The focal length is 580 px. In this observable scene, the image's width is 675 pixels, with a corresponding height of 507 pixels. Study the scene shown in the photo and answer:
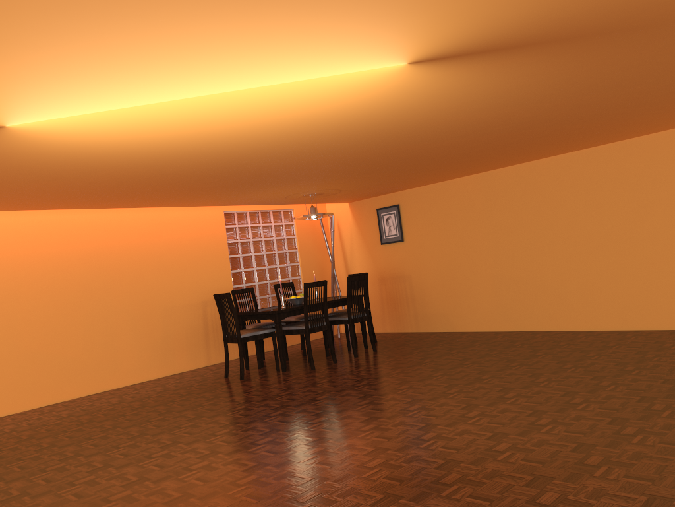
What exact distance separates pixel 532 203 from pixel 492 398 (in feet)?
9.48

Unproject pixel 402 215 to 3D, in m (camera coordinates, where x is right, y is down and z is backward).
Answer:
(0.79, -0.46, -7.08)

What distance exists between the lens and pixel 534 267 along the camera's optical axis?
5.94 metres

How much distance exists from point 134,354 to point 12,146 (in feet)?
11.2

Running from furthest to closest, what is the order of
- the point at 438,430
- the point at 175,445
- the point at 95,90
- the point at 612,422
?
the point at 175,445
the point at 438,430
the point at 612,422
the point at 95,90

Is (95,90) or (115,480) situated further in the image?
(115,480)

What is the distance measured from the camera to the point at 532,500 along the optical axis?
2.11m

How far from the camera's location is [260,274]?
7.13m

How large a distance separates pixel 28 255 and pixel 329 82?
3991 millimetres

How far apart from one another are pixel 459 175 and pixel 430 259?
1.09 m

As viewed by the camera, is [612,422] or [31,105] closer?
[31,105]

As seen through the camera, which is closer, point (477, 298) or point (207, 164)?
point (207, 164)

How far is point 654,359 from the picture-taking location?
4.07 metres

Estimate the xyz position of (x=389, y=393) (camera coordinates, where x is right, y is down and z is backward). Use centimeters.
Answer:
(36, 97, -405)

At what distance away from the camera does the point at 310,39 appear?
202cm

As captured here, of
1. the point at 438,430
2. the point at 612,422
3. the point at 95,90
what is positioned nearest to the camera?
the point at 95,90

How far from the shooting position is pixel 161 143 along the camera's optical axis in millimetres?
3221

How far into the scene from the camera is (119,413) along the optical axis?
4.53 m

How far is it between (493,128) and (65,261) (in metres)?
4.05

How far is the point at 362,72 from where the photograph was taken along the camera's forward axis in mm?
2450

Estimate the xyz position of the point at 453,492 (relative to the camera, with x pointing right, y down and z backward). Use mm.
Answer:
(450, 925, -2263)

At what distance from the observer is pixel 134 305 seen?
5.94 m

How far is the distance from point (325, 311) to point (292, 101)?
10.2 feet
